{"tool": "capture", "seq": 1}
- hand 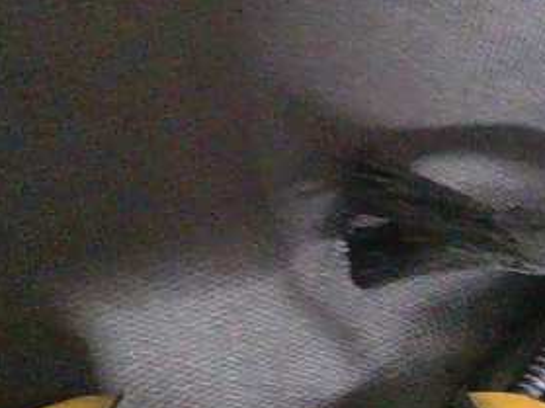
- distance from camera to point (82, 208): 9 centimetres.
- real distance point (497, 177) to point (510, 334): 3 centimetres.
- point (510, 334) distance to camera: 13 centimetres.
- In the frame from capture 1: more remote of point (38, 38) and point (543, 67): Point (543, 67).
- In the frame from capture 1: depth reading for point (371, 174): 11 centimetres.
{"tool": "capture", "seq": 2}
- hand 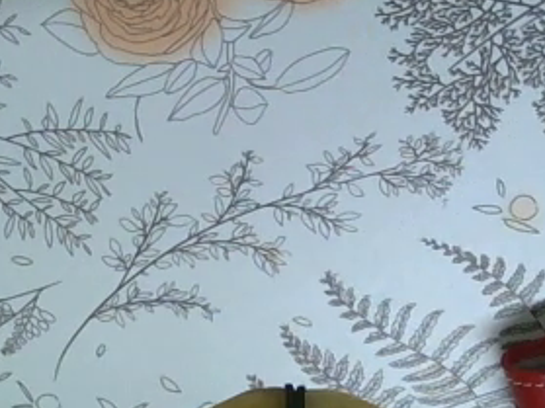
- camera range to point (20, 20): 20 centimetres.
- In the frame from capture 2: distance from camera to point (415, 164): 20 centimetres.
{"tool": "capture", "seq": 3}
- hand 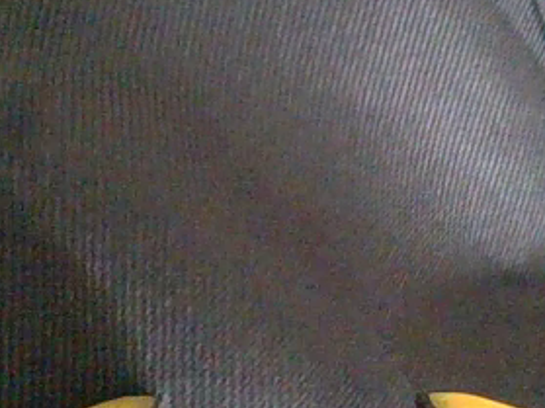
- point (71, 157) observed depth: 10 centimetres.
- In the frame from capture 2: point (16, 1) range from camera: 20 centimetres.
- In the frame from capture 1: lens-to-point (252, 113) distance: 10 centimetres.
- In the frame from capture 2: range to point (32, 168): 21 centimetres.
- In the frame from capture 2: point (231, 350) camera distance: 22 centimetres.
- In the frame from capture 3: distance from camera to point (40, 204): 10 centimetres.
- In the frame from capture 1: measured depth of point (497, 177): 12 centimetres.
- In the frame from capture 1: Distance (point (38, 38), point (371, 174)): 5 centimetres.
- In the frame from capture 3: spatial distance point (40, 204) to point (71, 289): 1 centimetre.
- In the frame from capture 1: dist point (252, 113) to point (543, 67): 5 centimetres.
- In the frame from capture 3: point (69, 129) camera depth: 10 centimetres.
